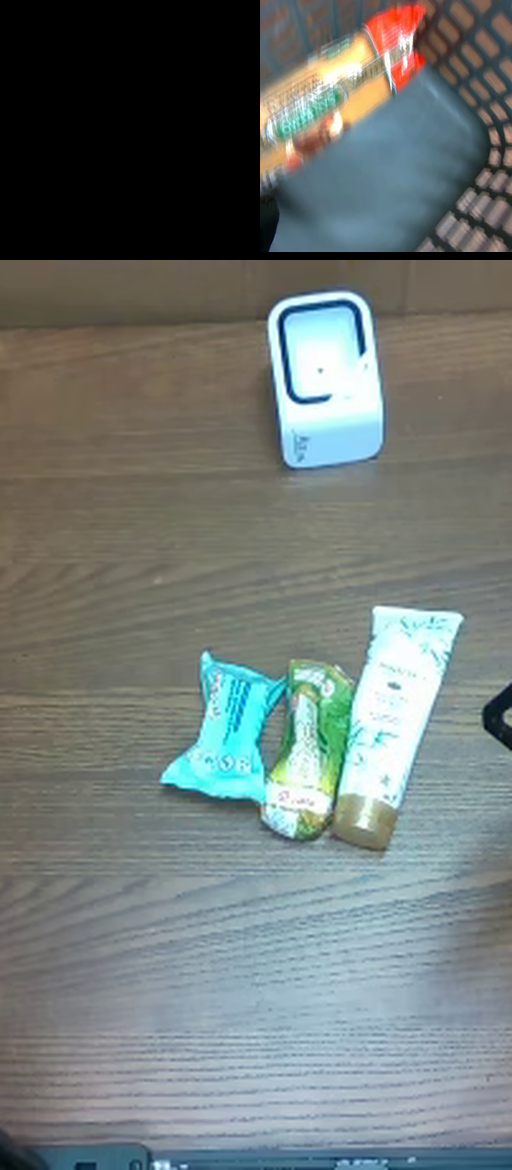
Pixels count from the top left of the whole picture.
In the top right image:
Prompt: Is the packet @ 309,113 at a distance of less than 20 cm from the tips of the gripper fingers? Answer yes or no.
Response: Yes

